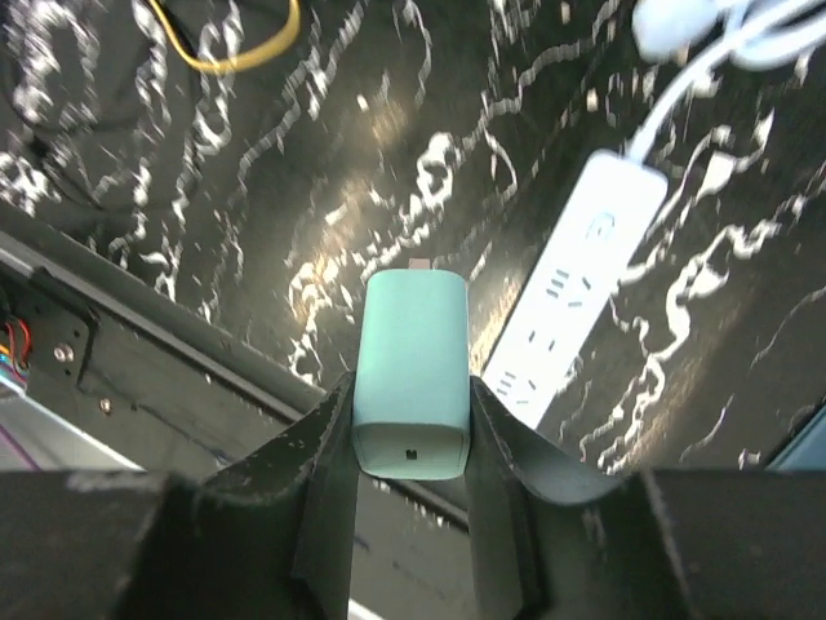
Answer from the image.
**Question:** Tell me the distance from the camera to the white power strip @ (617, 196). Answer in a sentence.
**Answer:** Seen from the camera, the white power strip @ (617, 196) lies at a depth of 26.8 centimeters.

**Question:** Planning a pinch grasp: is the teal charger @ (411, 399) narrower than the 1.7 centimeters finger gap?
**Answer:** No

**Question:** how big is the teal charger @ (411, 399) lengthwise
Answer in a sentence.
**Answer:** At its longest, the teal charger @ (411, 399) measures roughly 5.5 centimeters.

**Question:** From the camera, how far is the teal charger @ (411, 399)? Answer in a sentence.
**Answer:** The teal charger @ (411, 399) sits 11.8 centimeters from the camera.

